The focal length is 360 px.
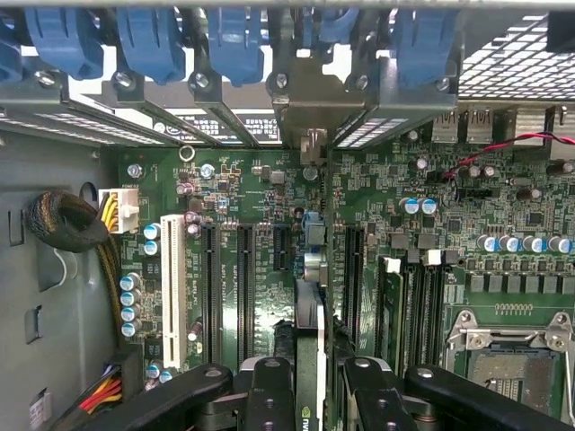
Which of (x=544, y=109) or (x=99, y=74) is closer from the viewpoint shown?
(x=99, y=74)

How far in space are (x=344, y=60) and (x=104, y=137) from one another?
12.0 cm

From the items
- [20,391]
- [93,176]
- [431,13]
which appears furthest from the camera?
[93,176]

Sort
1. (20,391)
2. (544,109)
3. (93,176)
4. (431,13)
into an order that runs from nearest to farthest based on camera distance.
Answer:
(431,13), (20,391), (544,109), (93,176)

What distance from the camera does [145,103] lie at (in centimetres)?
9.5

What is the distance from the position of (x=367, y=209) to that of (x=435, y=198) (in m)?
0.04

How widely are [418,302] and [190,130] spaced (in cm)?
15.3

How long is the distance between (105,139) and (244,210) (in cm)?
7.9

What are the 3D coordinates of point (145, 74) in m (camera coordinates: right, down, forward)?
(-0.033, -0.034, 0.082)

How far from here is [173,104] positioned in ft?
0.33

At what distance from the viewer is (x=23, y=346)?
0.14 meters

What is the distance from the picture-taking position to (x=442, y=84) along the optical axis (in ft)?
0.29

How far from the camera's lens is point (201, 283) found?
206mm

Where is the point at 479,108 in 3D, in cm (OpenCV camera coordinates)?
(9.3, -5.4, 16.9)

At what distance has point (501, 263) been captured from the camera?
20.2cm

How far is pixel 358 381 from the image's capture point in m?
0.10

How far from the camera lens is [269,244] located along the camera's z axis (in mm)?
203

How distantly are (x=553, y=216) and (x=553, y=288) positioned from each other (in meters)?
0.04

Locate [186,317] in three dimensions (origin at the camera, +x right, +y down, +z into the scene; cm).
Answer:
(-5.9, 5.7, 20.6)

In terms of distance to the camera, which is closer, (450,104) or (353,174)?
(450,104)

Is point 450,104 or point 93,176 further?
point 93,176

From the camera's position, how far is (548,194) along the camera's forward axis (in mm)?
198

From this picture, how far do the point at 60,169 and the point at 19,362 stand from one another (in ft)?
0.28
